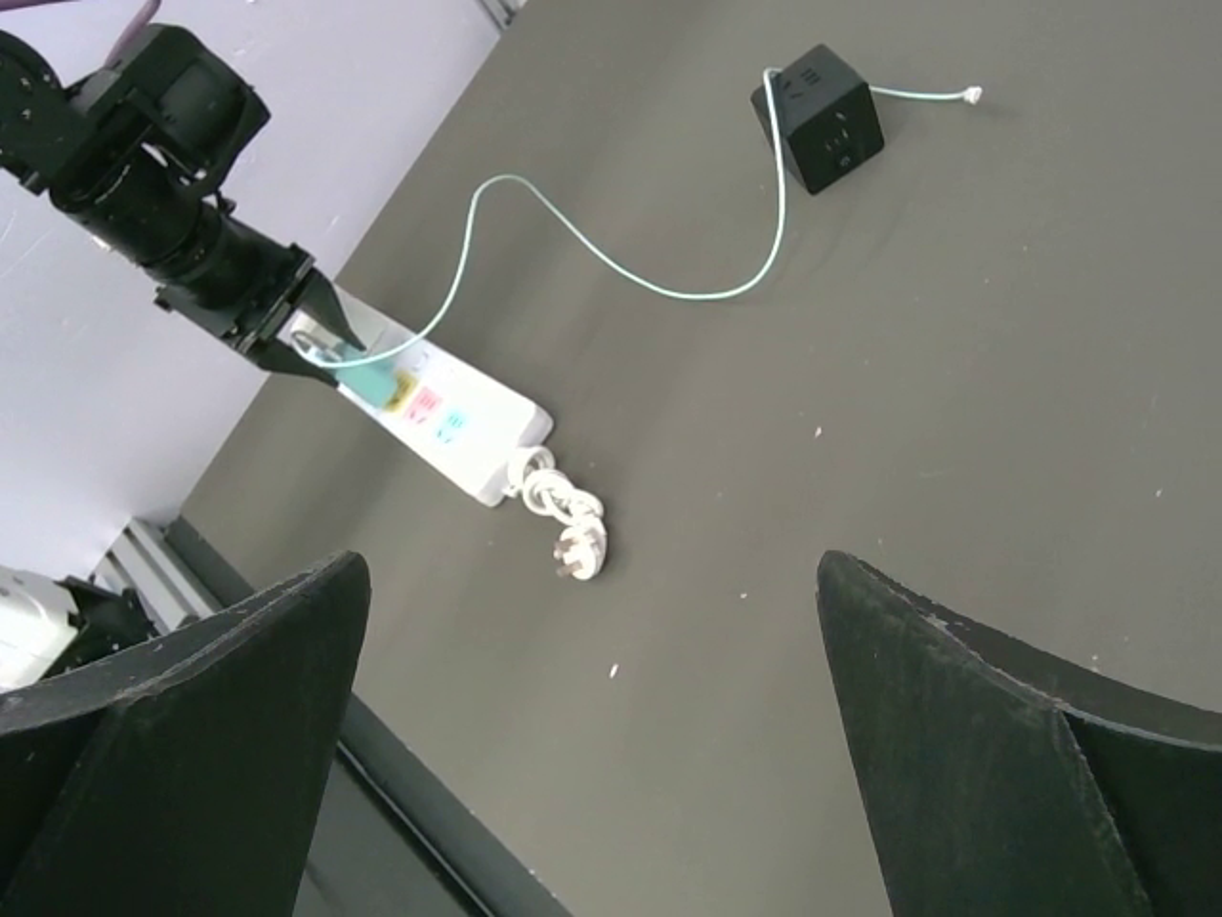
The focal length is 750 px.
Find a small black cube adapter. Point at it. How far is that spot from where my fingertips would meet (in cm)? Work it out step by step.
Where the fingertips would meet: at (592, 566), depth ≈ 14.9 cm
Small black cube adapter: at (825, 104), depth ≈ 47.3 cm
Ahead = object depth - fingertip depth = 47.3 - 14.9 = 32.4 cm
Right of the fingertips ≈ 14.1 cm
Down from the fingertips ≈ -25.0 cm
Straight-line distance = √(ahead² + right² + down²) = √(32.4² + 14.1² + (-25.0)²) = 43.3 cm
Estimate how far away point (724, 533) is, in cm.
44.7
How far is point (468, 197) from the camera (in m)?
0.743
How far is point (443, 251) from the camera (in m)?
0.723
